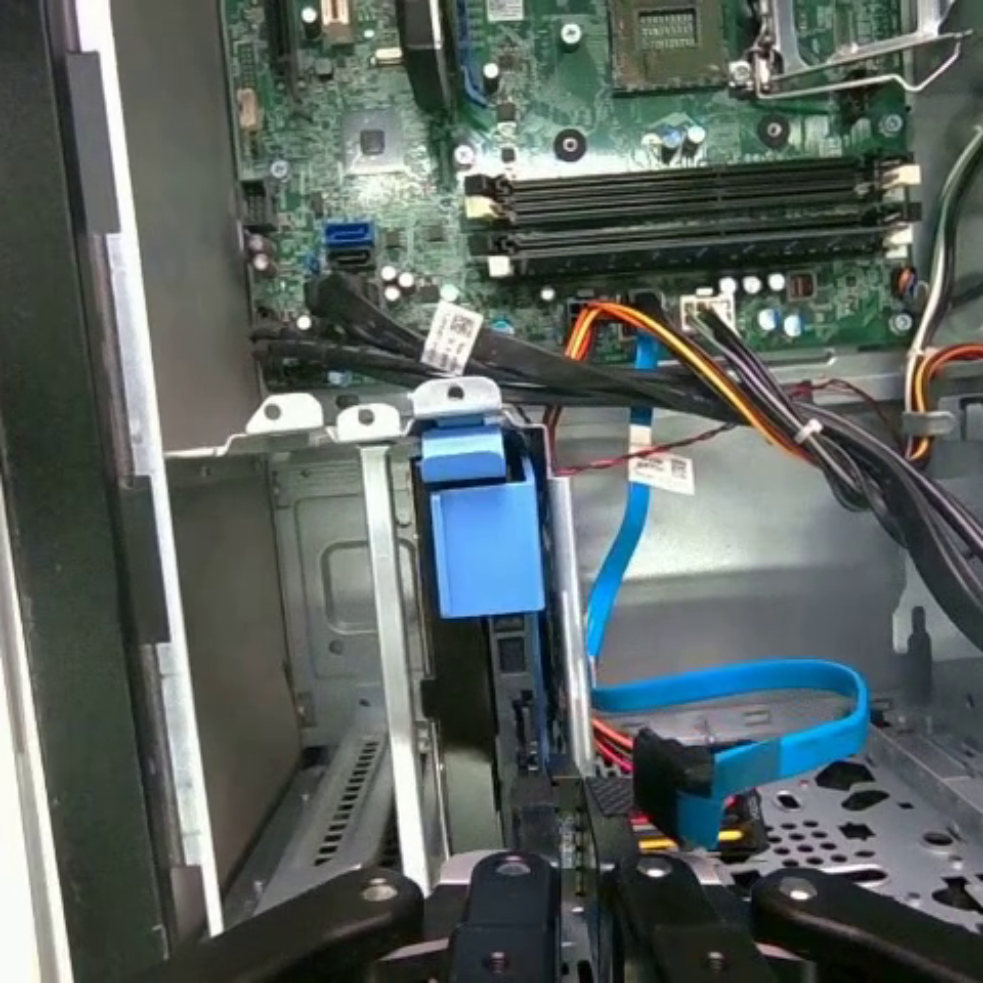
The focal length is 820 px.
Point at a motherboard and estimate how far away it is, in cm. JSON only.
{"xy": [515, 162], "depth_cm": 29.6}
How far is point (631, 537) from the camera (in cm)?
25.7
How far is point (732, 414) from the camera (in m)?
0.255
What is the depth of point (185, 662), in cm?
15.6
